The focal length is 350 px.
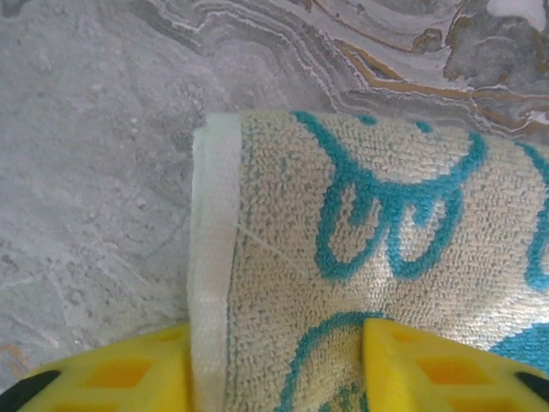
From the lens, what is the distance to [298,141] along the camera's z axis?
2.91 inches

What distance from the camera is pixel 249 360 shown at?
0.246 ft

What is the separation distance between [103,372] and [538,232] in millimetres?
110

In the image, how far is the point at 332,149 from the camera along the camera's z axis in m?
0.08

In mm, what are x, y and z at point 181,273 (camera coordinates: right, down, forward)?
(-24, 17, 89)

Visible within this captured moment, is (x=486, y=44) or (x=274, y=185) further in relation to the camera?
(x=486, y=44)

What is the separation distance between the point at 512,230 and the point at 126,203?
9.9cm

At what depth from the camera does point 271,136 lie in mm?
73

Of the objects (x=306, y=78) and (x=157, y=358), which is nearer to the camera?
(x=157, y=358)

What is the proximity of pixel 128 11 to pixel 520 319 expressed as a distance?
128 mm

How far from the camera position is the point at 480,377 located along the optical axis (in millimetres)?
64

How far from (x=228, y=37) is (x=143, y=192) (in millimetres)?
43

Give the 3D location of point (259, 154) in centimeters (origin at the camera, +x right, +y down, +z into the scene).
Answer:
(-0.3, -1.1, 7.1)

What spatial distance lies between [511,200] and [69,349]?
117 millimetres

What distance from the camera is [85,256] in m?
0.08

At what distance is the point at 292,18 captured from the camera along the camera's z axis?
0.09 metres

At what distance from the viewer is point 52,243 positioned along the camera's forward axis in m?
0.08

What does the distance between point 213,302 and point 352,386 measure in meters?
0.04

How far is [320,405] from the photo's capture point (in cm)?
8.5

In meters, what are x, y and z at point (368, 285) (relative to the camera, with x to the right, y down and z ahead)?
(0.023, 0.019, 0.084)
